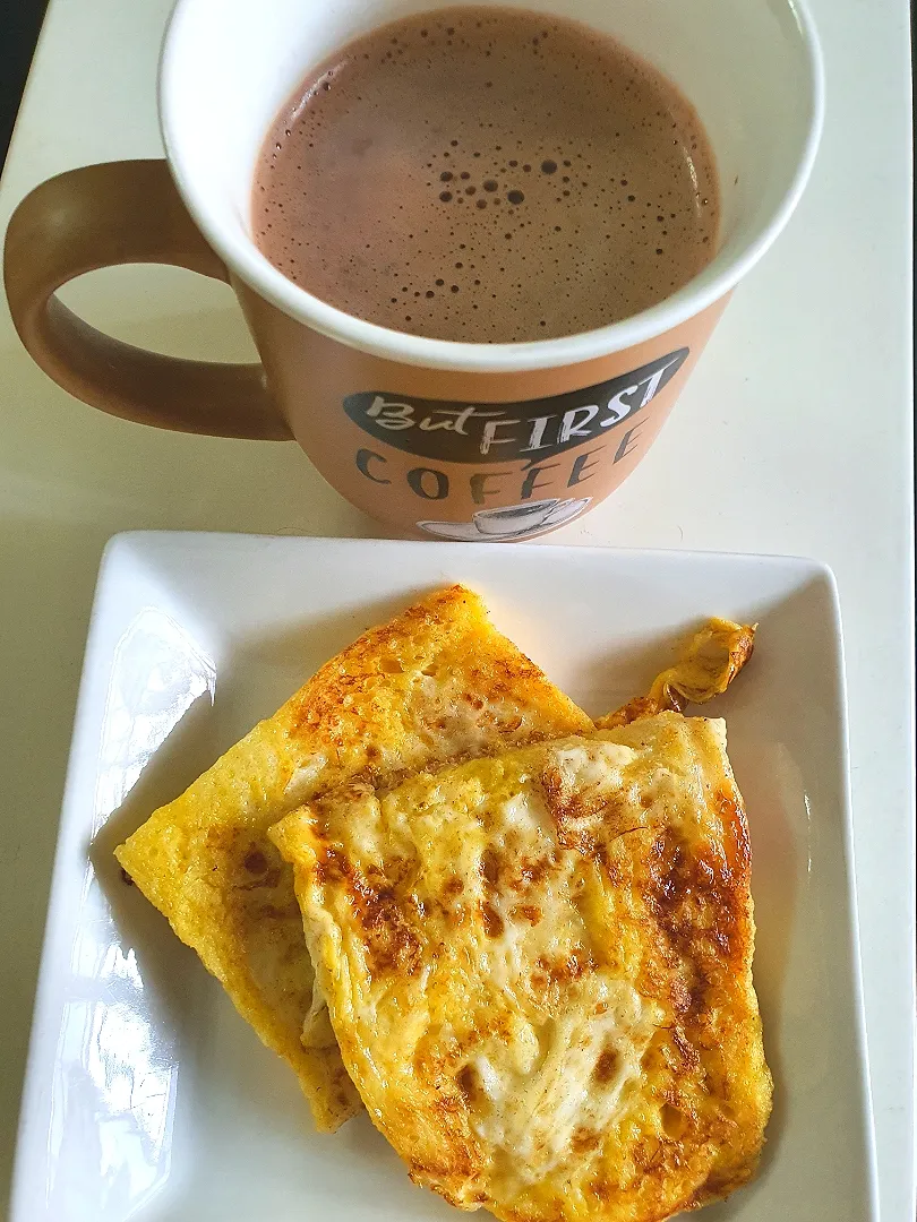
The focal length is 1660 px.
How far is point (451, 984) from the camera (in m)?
0.275
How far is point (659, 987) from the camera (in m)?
0.279
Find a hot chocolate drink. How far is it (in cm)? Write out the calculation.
Position in the image: (487, 180)
Opposite edges: (256, 177), (714, 183)
Size in pixels = sqrt((714 - 256)**2 + (183 - 177)**2) = 458 px
True size ~ 7.8 cm
Depth = focal length * true size / size in pixels = 1660 * 7.8 / 458 = 28.3 cm
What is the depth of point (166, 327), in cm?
35.1
